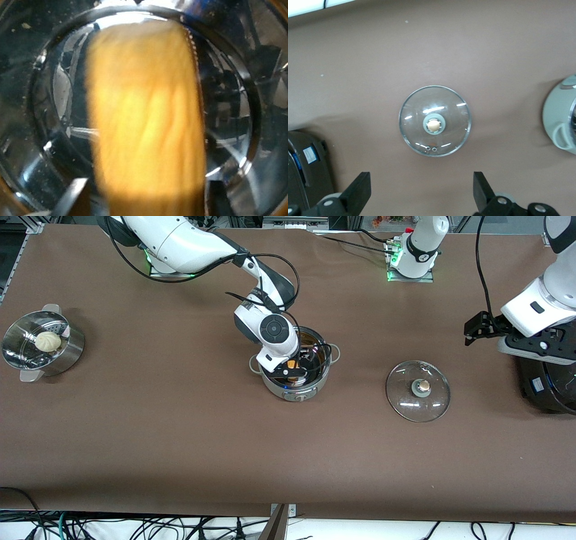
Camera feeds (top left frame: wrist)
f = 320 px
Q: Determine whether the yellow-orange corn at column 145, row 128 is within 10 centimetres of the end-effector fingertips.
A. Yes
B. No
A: A.
